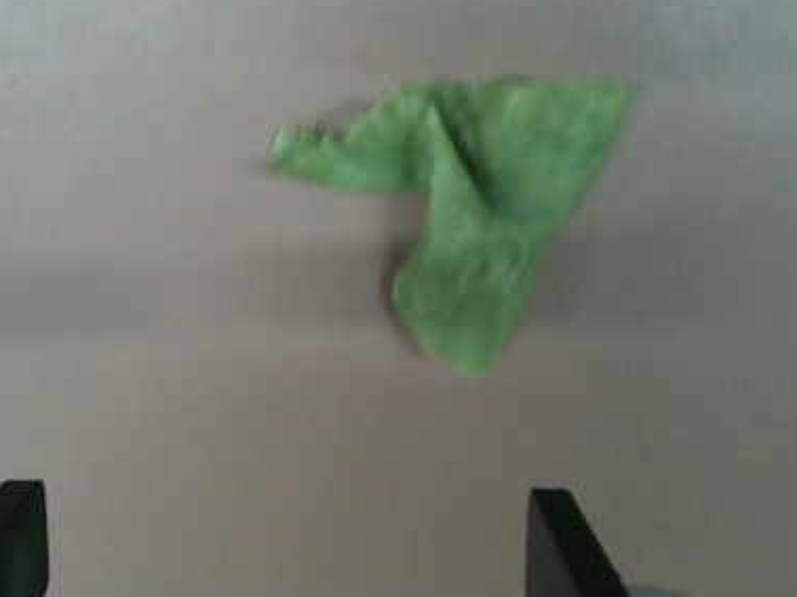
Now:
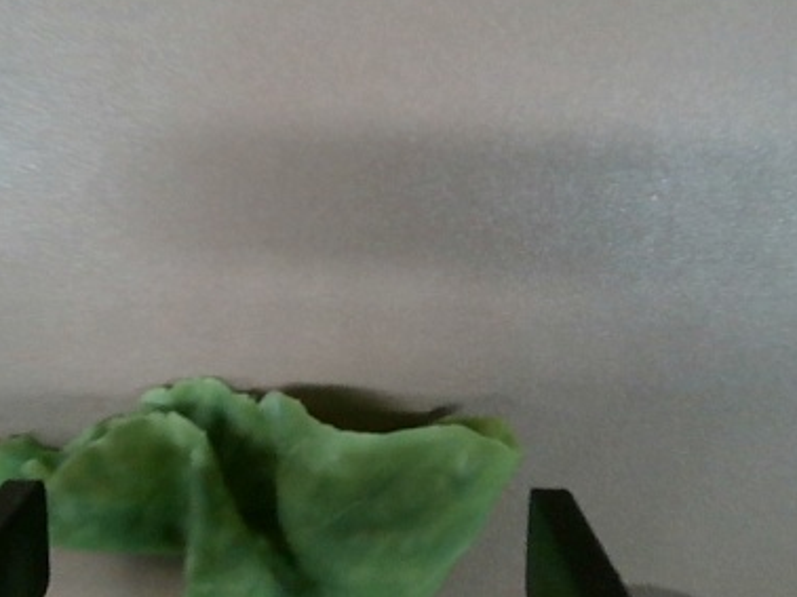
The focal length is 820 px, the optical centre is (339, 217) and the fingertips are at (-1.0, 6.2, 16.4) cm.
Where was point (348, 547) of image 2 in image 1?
[527, 165]
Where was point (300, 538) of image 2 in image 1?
[497, 162]
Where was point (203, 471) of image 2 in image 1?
[432, 129]
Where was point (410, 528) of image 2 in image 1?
[563, 149]
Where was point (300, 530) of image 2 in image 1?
[497, 157]
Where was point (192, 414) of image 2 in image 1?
[424, 97]
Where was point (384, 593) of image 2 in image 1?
[549, 195]
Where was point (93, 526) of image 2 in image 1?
[365, 175]
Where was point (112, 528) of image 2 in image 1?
[377, 174]
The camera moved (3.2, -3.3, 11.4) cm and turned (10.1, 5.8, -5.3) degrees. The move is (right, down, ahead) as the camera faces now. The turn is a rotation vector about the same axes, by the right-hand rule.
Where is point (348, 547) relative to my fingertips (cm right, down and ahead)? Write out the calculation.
In image 1: (527, 165)
Lens distortion: small
Corrected for the turn = (527, 165) rotated by (-10.1, -5.8, 5.3) degrees = (439, 323)
Disparity in y = 323 − 547 = -224 px
Pixels from centre = 323 − 217 = 106 px
Depth = (focal length × move down − pixels from centre × move ahead) ÷ disparity = (820 × (-3.3) − 106 × 11.4) ÷ (-224) = (-2706 − 1208.4) ÷ (-224) = -3914.4 ÷ (-224) = 17.5 cm
Right of the camera = (x − centre x) × depth ÷ focal length = (348 − 339) × 17.5 ÷ 820 = 0.2 cm
Down from the camera = (y − centre y) × depth ÷ focal length = (547 − 217) × 17.5 ÷ 820 = 7.0 cm
From the fingertips = (right, down, depth) − fingertips = (0.2, 7.0, 17.5) − (-1.0, 6.2, 16.4) = (1.2, 0.8, 1.1) cm
Between the fingers? maybe
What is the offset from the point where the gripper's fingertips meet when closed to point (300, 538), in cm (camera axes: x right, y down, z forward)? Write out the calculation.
In image 1: (497, 162)
Lens distortion: small
Corrected for the turn = (497, 162) rotated by (-10.1, -5.8, 5.3) degrees = (410, 318)
Disparity in y = 318 − 538 = -220 px
Pixels from centre = 318 − 217 = 101 px
Depth = (focal length × move down − pixels from centre × move ahead) ÷ disparity = (820 × (-3.3) − 101 × 11.4) ÷ (-220) = (-2706 − 1151.4) ÷ (-220) = -3857.4 ÷ (-220) = 17.5 cm
Right of the camera = (x − centre x) × depth ÷ focal length = (300 − 339) × 17.5 ÷ 820 = -0.8 cm
Down from the camera = (y − centre y) × depth ÷ focal length = (538 − 217) × 17.5 ÷ 820 = 6.9 cm
From the fingertips = (right, down, depth) − fingertips = (-0.8, 6.9, 17.5) − (-1.0, 6.2, 16.4) = (0.2, 0.7, 1.1) cm
Between the fingers? maybe
